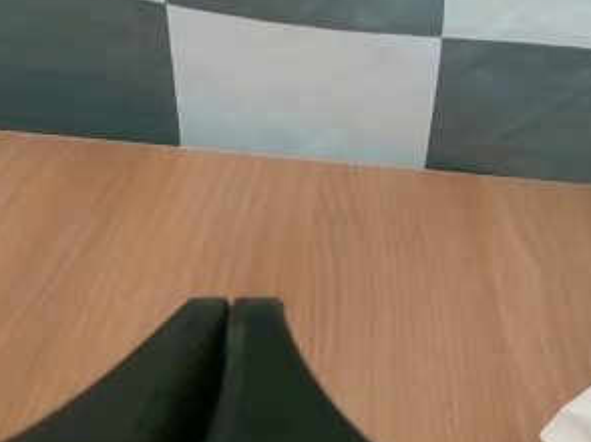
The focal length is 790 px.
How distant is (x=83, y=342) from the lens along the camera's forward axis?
1.071 ft

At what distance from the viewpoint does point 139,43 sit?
1.451 ft

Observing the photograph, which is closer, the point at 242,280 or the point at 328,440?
the point at 328,440

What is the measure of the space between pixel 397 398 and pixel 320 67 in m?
0.201

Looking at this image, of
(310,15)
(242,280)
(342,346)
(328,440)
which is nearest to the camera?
(328,440)

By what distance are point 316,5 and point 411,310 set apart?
173 mm

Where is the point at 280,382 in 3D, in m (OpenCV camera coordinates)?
(-0.002, 0.020, 0.097)

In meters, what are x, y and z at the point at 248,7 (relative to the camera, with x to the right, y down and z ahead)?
(-0.025, -0.116, 0.419)

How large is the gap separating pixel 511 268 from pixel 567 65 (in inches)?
4.89

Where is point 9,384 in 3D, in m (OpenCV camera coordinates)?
(-0.109, 0.062, 0.307)

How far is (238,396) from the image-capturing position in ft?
0.306

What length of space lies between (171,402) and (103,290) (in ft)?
0.888

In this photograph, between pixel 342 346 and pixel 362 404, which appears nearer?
pixel 362 404

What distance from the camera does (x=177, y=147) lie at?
0.459 m

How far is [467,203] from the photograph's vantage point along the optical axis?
0.421 m

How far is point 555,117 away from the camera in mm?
429

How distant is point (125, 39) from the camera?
0.442 m

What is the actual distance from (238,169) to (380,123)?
0.278 feet

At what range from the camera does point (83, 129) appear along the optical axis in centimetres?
47.9

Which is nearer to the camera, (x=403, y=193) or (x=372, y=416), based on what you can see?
(x=372, y=416)

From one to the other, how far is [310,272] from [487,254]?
0.089 meters

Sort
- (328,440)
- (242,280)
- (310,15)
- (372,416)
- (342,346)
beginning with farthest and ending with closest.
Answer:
1. (310,15)
2. (242,280)
3. (342,346)
4. (372,416)
5. (328,440)

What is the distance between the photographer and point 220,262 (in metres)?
0.372
